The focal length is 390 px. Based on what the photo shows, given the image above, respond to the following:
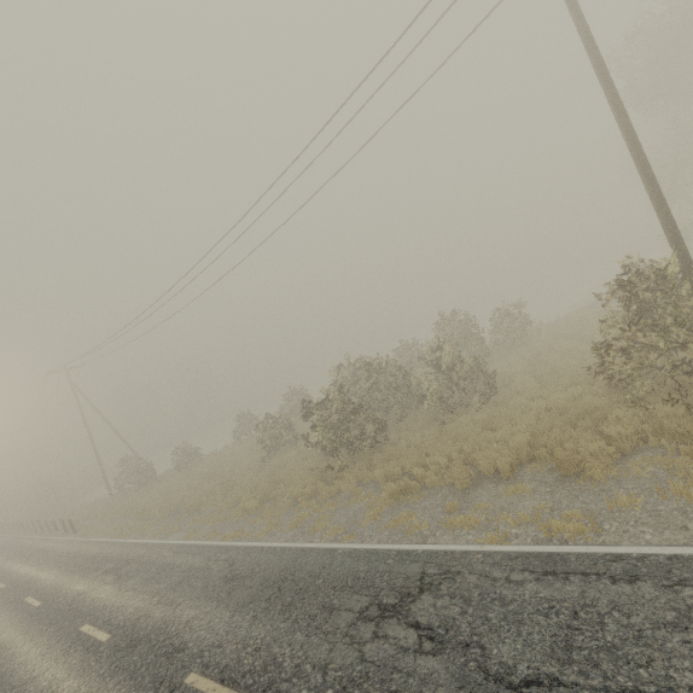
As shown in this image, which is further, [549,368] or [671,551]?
[549,368]

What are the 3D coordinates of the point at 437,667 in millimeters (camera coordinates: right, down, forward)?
(1168, 4111, 5056)

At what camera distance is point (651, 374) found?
11.1 meters

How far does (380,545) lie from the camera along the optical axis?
856 centimetres

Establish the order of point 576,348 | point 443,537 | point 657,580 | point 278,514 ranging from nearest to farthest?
point 657,580, point 443,537, point 278,514, point 576,348

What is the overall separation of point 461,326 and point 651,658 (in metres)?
19.1

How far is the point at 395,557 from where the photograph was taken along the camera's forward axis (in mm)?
7867

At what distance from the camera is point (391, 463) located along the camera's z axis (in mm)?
12989

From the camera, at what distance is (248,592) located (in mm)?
8813

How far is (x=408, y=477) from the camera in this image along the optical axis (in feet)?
38.9

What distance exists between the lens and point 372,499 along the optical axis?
1097 centimetres

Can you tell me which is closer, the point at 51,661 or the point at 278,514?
the point at 51,661

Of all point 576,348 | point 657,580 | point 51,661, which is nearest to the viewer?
point 657,580

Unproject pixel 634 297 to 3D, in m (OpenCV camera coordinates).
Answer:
(6.37, -1.08, 8.57)

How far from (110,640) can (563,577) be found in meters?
10.1

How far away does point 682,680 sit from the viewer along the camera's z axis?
151 inches

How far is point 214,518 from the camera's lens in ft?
52.1

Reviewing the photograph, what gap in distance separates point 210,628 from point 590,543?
7.39 metres

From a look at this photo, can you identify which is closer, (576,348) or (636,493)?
(636,493)

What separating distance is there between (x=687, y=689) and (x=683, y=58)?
1280 inches

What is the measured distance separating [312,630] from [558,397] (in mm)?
9271

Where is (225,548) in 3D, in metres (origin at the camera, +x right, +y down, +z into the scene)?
(-3.72, 6.20, 11.97)

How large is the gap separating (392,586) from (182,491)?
18.6m
